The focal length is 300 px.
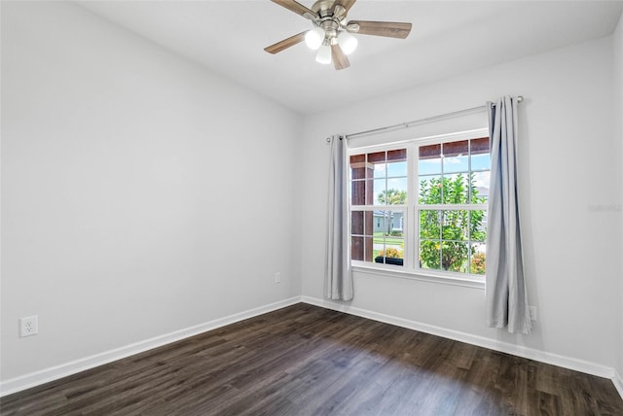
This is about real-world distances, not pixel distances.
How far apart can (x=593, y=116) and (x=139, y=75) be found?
378cm

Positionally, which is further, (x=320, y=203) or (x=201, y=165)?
(x=320, y=203)

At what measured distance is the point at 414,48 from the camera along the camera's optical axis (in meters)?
2.66

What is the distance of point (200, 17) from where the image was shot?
7.65 ft

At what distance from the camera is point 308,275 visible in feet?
13.9

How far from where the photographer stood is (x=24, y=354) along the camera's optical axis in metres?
2.01

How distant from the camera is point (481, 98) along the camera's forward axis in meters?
2.94

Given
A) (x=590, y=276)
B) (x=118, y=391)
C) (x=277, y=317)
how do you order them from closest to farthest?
(x=118, y=391)
(x=590, y=276)
(x=277, y=317)

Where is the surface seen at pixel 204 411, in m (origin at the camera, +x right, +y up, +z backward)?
(-0.65, -1.24, -1.83)

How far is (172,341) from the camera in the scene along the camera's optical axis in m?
2.81

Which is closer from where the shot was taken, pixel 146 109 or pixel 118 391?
pixel 118 391

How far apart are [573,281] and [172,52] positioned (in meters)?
4.04

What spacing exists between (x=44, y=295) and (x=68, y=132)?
3.84 feet

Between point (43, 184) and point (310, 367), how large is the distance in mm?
2360

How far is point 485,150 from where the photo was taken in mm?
3047

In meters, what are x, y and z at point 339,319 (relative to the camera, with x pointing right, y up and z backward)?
(0.33, -1.32, -3.58)

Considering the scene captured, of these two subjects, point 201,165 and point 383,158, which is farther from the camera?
point 383,158

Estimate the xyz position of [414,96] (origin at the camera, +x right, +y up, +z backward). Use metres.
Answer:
(1.15, 1.25, -3.38)

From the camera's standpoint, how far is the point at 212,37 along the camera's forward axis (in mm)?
2576

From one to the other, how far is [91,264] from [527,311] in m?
3.55

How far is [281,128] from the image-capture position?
407 cm

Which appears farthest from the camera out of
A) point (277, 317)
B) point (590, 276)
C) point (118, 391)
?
point (277, 317)

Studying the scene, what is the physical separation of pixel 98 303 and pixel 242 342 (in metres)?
1.24
